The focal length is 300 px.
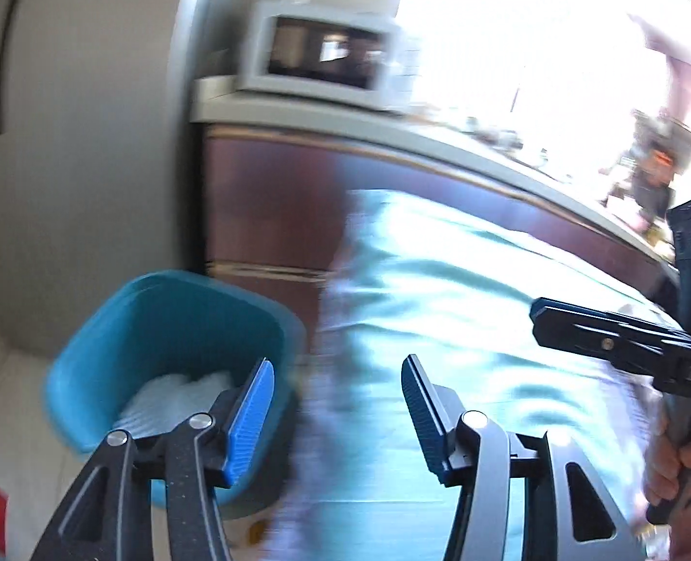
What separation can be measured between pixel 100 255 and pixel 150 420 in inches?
17.93

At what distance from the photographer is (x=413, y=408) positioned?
0.310ft

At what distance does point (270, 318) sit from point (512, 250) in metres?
0.322

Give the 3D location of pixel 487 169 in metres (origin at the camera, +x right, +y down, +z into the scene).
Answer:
(0.332, -0.259, 0.606)

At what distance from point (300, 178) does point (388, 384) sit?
1.636 feet

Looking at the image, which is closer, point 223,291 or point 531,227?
point 223,291

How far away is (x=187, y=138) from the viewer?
47.7 cm

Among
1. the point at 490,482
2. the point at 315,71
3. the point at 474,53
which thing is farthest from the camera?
the point at 474,53

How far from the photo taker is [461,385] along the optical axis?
16.7 cm

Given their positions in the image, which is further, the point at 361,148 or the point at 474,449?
the point at 361,148

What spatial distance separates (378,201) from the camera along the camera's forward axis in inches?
14.77

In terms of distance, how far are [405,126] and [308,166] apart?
0.214m

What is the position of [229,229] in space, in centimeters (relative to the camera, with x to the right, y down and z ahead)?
(-25.2, -11.2, 61.4)

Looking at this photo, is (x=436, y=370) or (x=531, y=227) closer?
(x=436, y=370)

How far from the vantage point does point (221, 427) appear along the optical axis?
7.2 cm

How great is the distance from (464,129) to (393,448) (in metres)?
1.211

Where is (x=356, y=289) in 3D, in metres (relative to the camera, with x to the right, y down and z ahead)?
(0.008, 0.007, 0.230)

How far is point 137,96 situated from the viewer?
321 millimetres

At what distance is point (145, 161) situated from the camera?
1.295 feet

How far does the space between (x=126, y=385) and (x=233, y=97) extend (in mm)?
503

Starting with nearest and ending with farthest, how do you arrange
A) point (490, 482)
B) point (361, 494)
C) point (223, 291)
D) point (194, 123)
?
point (490, 482) → point (361, 494) → point (223, 291) → point (194, 123)

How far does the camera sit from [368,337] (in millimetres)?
186

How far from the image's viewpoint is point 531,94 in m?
0.809
